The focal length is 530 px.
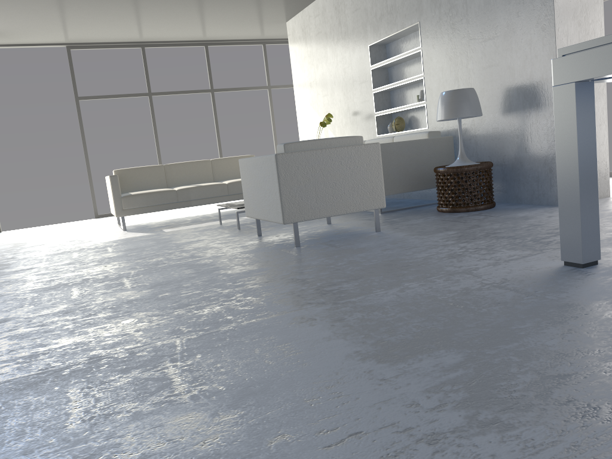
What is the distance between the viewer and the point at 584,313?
1.59m

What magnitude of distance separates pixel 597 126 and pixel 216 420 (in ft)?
12.3

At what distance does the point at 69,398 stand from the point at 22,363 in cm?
43

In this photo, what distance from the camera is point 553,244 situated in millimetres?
2569

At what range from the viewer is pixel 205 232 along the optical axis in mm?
4663

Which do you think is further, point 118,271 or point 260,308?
point 118,271

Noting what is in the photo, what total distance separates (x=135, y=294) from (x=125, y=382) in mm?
1121

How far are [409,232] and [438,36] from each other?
2241mm

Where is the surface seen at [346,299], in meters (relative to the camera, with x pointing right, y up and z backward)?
(0.16, -0.27, -2.03)

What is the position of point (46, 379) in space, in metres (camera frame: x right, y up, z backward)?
(-0.76, -0.44, -1.55)

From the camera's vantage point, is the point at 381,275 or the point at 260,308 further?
the point at 381,275

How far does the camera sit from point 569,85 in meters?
2.00

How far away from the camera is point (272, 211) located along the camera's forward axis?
11.3ft

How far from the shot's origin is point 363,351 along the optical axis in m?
1.49

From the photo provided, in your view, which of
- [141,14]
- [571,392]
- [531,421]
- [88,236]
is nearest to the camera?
[531,421]

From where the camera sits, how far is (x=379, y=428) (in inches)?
42.0

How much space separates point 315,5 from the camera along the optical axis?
22.2 ft

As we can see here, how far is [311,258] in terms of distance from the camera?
2.92 metres

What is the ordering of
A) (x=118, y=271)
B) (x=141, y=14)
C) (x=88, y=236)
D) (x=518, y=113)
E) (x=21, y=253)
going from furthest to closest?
(x=141, y=14)
(x=88, y=236)
(x=21, y=253)
(x=518, y=113)
(x=118, y=271)

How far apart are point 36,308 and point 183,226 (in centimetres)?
293

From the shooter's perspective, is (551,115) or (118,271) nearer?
(118,271)

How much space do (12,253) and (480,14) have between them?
450cm

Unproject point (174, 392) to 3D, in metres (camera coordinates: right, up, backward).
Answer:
(-0.33, -0.42, -1.35)
